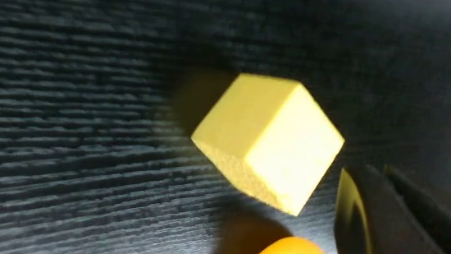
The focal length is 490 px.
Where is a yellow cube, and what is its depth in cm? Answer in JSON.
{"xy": [269, 138], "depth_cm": 17.6}
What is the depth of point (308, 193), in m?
0.187
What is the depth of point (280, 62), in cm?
22.9
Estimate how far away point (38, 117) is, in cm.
17.2
